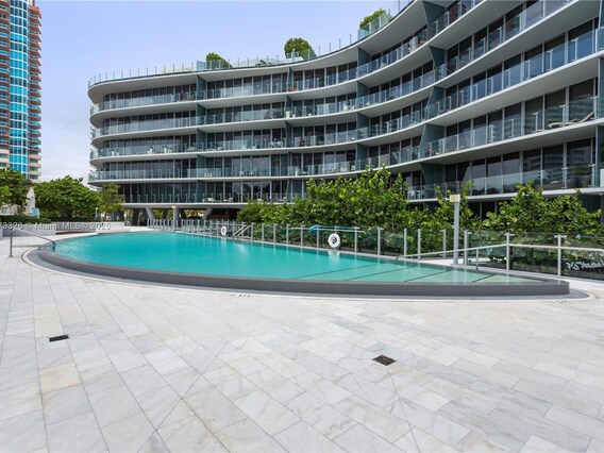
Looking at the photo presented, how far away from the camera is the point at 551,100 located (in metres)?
17.3

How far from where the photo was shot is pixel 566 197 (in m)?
12.0

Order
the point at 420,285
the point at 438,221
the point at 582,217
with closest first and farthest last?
the point at 420,285 → the point at 582,217 → the point at 438,221

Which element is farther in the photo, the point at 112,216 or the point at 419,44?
the point at 112,216

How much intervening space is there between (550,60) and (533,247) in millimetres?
10814

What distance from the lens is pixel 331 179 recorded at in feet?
108

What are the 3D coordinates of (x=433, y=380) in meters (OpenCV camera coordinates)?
(1.49, 1.74, 3.93)

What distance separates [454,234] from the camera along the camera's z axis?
12861mm

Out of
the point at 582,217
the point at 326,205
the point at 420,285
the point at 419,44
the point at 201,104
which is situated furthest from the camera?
the point at 201,104

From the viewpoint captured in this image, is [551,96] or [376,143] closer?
[551,96]

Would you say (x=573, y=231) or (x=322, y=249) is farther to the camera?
(x=322, y=249)

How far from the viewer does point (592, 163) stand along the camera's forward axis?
1534 cm

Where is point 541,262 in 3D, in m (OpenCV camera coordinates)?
(7.76, 1.15, 11.06)

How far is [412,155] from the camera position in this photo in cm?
2494

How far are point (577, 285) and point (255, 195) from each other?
31.1 meters

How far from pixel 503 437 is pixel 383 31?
100ft

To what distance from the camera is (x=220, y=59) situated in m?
42.0

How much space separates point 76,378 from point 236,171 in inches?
1383

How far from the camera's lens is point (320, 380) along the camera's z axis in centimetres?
396

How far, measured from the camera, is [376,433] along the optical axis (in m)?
3.00

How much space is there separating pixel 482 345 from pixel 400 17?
2687cm

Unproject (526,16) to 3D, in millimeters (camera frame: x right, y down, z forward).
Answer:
(11152, -10411, 16988)

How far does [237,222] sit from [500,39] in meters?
20.3
